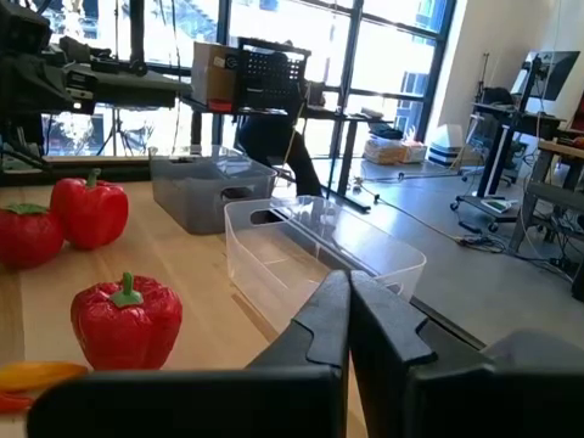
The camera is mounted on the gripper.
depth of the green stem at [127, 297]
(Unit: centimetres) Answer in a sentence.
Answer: From the viewpoint of this photo, the green stem at [127, 297] is 27.3 cm away.
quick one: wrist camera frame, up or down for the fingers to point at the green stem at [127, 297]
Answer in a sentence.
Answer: To aim directly at the green stem at [127, 297], the end effector must shift, in its own camera frame, down.
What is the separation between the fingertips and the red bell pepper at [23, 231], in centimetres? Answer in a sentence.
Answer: Measured from the fingertips, the red bell pepper at [23, 231] is 40.2 cm away.
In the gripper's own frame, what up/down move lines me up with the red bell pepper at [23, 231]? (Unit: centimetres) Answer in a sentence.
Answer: The up/down move of the end effector in its own frame that lines it up with the red bell pepper at [23, 231] is 8.8 cm down.
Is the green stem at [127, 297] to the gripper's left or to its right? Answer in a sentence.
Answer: The green stem at [127, 297] lies to the gripper's left.
